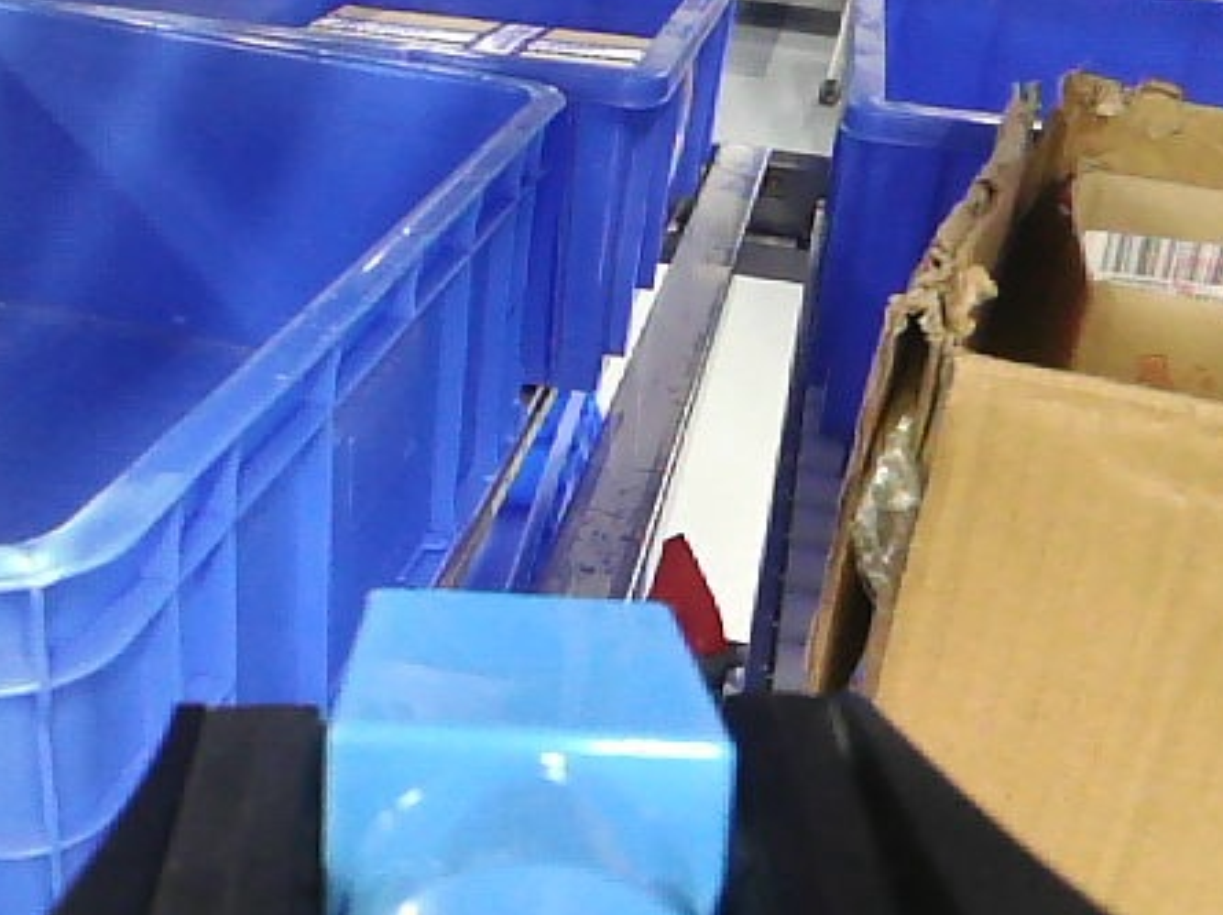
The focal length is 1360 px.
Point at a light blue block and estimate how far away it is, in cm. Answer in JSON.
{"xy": [531, 811], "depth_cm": 9.7}
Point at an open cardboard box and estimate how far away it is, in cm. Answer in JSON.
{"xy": [1122, 614], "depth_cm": 30.8}
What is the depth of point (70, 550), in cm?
27.5
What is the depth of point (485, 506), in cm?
65.7
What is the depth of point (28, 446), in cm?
62.2
